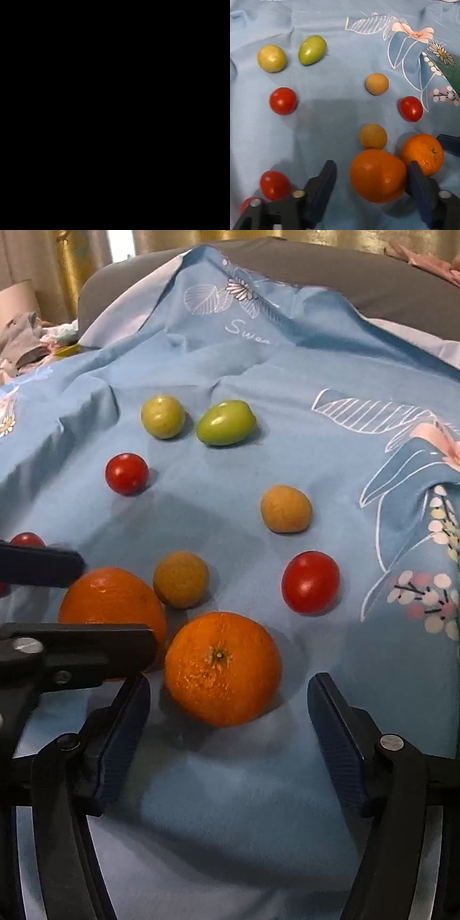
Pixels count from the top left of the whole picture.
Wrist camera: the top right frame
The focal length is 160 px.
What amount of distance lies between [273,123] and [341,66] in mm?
110

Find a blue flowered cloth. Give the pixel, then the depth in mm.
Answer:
(328,22), 211 mm

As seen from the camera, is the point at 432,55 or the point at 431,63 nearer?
the point at 431,63

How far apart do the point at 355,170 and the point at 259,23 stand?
10.25 inches

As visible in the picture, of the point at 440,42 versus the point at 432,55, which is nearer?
the point at 432,55

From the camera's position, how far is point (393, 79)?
0.647ft

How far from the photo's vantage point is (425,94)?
17.8cm

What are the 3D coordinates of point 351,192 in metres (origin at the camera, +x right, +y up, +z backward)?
(0.003, -0.068, -0.126)

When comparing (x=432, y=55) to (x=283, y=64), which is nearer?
(x=283, y=64)

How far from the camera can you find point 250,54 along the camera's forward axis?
0.596 feet

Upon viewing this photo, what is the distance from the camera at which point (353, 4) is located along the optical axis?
31.5 cm

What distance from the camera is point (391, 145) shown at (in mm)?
150

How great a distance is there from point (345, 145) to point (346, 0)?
380 mm

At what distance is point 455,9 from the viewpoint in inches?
15.94

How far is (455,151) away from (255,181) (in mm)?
204

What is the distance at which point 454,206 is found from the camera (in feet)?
0.175

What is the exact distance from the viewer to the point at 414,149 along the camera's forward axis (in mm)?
119

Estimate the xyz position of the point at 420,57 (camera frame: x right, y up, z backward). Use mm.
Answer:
(102, 82, -188)
